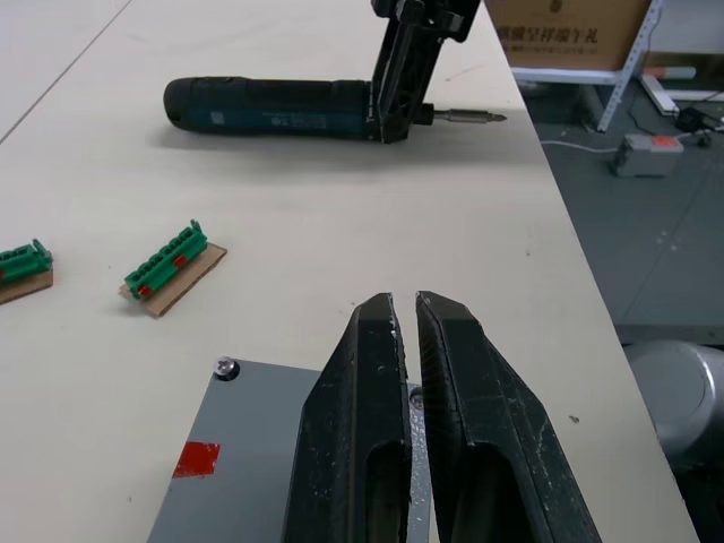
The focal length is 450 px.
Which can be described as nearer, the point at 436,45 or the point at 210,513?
the point at 210,513

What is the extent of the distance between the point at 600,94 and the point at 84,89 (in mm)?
1496

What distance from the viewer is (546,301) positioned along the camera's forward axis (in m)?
0.230

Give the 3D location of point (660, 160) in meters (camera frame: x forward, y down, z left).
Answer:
(1.223, -0.306, -0.832)

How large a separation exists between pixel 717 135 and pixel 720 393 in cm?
153.5

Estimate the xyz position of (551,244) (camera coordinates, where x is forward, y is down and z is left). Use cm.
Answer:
(25.6, -1.5, -11.0)

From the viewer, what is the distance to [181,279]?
23.1 cm

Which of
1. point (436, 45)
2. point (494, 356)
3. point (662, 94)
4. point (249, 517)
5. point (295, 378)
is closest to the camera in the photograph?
point (494, 356)

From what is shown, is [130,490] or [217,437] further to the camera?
[130,490]

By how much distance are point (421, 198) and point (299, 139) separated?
0.102 metres

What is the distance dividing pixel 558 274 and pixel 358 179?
0.134 metres

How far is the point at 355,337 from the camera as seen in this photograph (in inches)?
2.99

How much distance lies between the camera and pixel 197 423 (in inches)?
5.18

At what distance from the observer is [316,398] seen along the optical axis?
69 millimetres

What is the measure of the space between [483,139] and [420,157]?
0.172 ft

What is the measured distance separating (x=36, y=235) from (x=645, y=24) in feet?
4.910

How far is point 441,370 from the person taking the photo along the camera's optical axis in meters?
0.069

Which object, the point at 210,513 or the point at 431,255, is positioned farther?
the point at 431,255

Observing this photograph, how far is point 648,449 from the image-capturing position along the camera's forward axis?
0.182 meters

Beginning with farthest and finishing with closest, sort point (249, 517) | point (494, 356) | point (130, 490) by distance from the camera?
point (130, 490) → point (249, 517) → point (494, 356)

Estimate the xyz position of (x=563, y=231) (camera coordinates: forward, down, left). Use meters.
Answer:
(0.264, -0.023, -0.121)

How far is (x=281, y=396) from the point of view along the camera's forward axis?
13.8 centimetres

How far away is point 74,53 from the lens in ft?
1.331
